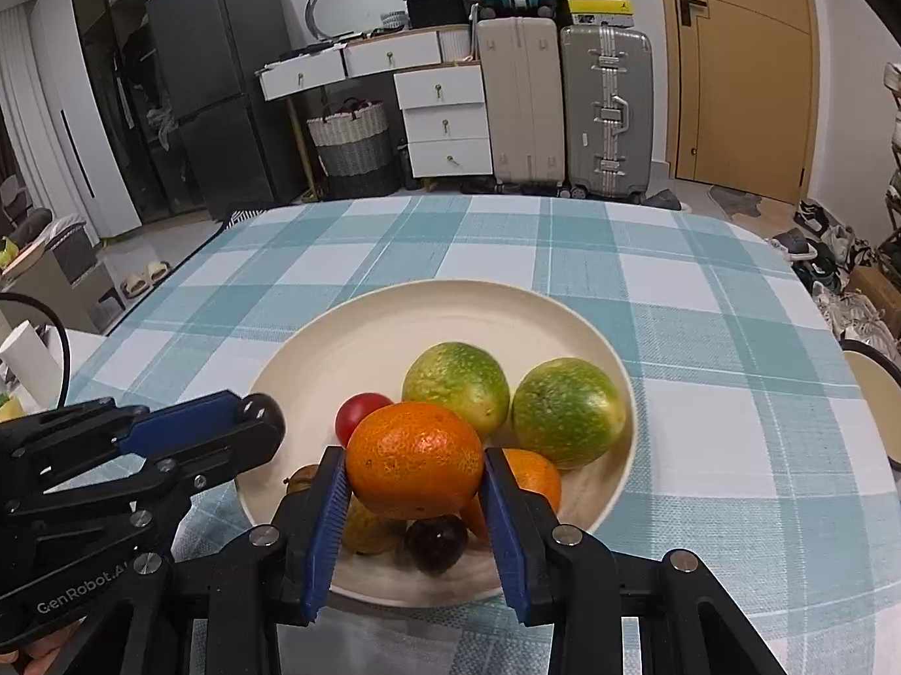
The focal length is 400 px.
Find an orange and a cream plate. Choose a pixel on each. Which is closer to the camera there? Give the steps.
Orange: at (414, 457), depth ≈ 10.8 cm
Cream plate: at (363, 345), depth ≈ 26.4 cm
Depths: 10.8 < 26.4
Answer: orange
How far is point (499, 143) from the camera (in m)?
1.477
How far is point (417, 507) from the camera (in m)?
0.112
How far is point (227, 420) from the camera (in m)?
0.167
